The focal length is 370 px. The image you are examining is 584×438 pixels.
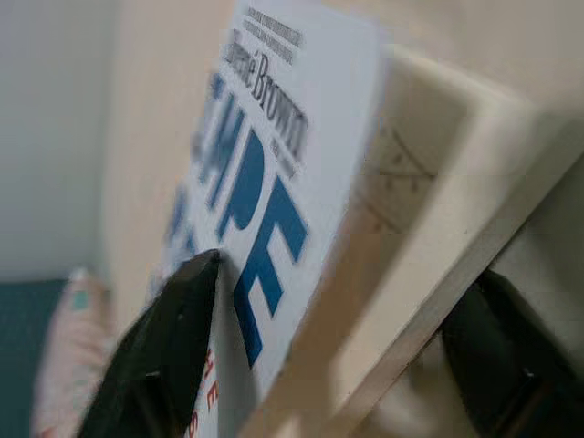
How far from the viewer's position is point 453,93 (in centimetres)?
7.0

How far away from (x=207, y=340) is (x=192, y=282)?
0.019 meters

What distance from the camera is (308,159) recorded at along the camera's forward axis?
0.079m

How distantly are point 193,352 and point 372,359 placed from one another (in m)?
0.041

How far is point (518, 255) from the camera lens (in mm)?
81

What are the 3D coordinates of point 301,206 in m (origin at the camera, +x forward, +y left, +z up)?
(0.079, -0.002, 0.002)

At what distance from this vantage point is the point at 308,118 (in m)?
0.082

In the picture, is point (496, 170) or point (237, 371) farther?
point (237, 371)

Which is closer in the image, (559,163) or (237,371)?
(559,163)

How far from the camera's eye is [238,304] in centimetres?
9.8

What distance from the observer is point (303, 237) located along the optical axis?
0.256ft

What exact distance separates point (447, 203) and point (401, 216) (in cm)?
1.1

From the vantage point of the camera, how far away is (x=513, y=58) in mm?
76

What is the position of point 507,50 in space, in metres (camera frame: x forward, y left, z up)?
(0.077, -0.045, 0.034)

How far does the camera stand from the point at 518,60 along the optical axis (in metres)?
0.075

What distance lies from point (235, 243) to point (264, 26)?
0.071 m

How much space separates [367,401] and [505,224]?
55 mm

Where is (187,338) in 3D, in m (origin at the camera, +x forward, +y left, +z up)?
(0.081, 0.023, -0.027)

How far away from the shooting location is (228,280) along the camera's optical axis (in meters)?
0.107

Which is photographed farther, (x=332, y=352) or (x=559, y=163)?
(x=332, y=352)

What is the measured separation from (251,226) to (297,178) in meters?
0.024
